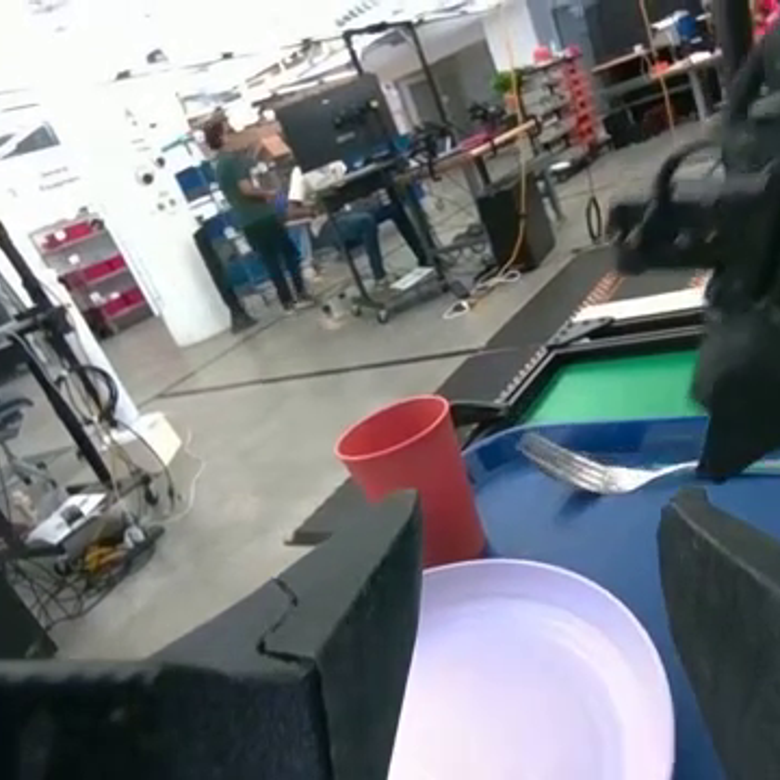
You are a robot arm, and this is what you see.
If the picture were reflected across its vertical centre line, is the orange-red cup located at (x=430, y=464) then to the right or left of the fork located at (x=568, y=466)?
[1] left [2] right
Answer: 2
If the camera were level and pointing due south, would the fork located at (x=568, y=466) be toward the west or east?
[1] west [2] east
Answer: 1
Which side of the orange-red cup located at (x=430, y=464) is its far side from the gripper, left or right, as the camera sees it?
[1] left [2] right
Answer: 1
